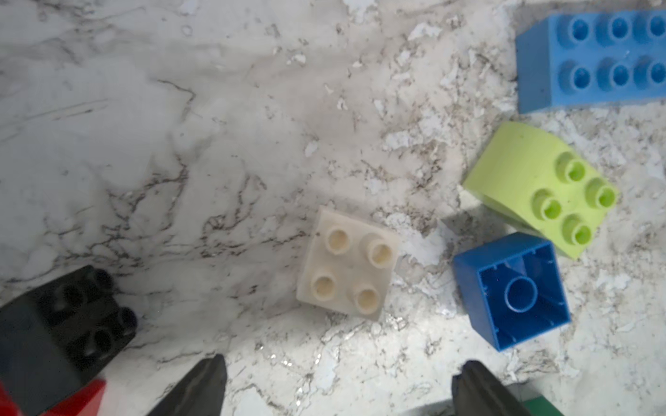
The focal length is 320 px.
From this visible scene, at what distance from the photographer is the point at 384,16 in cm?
13.0

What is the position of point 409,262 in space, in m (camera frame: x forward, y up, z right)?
(0.142, -0.022, 0.034)

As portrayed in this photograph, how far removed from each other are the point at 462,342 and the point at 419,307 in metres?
0.03

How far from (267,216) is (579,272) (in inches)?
5.79

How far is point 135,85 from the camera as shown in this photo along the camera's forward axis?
0.403 feet

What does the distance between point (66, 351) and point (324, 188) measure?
0.10m

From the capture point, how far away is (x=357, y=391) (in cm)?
14.6

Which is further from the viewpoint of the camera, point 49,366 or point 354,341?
point 354,341

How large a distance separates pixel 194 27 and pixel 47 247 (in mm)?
98

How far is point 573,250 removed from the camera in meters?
0.13

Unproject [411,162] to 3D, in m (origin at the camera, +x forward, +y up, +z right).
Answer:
(0.138, 0.019, 0.034)

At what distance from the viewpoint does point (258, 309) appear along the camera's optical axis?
0.451ft

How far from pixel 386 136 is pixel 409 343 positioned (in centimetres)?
8.7

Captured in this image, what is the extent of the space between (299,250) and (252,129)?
0.165 ft

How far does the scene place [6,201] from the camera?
12.3 cm

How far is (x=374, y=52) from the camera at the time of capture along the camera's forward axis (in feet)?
0.43

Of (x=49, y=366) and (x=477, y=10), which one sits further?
(x=477, y=10)

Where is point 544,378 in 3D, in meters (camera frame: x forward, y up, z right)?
(0.155, -0.076, 0.101)

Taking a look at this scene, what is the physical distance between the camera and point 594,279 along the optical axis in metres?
0.15

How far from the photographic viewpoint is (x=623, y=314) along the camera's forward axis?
0.16 meters

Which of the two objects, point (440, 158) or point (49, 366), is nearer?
point (49, 366)
